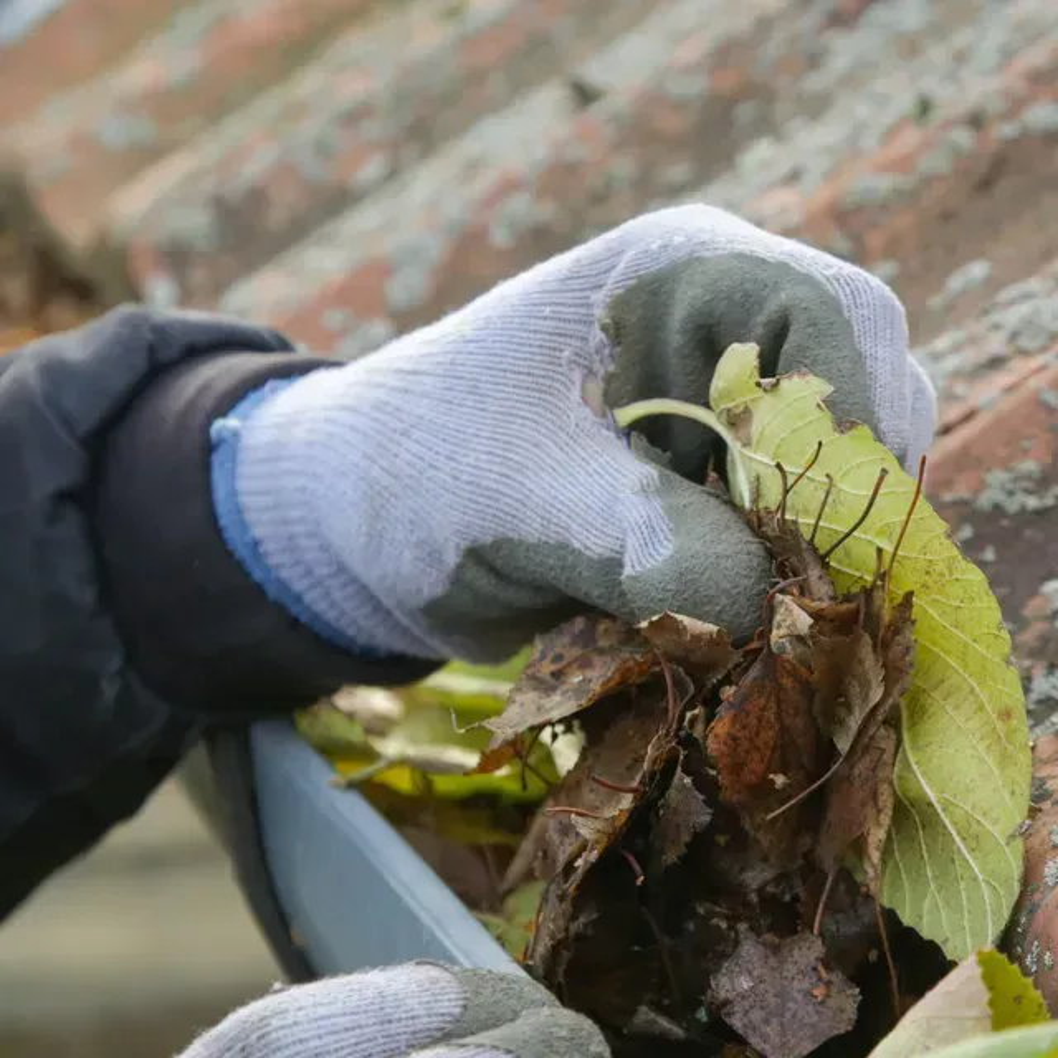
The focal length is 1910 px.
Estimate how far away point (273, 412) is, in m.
0.627
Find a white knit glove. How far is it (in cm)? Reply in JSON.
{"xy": [531, 448], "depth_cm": 54.0}
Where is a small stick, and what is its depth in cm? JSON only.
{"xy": [908, 518], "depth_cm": 43.0}
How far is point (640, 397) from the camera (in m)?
0.525
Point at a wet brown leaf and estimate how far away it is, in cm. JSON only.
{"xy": [870, 756], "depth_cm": 43.0}
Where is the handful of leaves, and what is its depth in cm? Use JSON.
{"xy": [769, 769], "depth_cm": 42.9}
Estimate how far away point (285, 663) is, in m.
0.621
